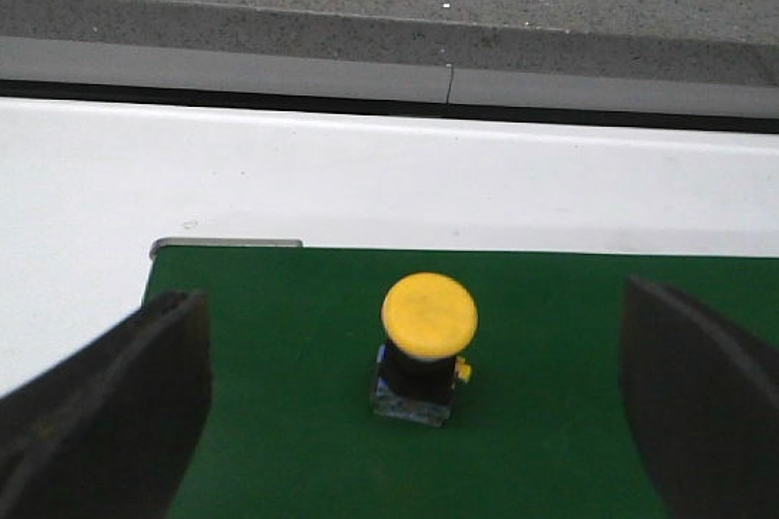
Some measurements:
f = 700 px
width of the yellow button? I need it in metres. Answer in JSON. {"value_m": 0.035}
How far is the yellow button from me, looking through this camera? I need it in metres. Answer in JSON. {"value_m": 0.260}
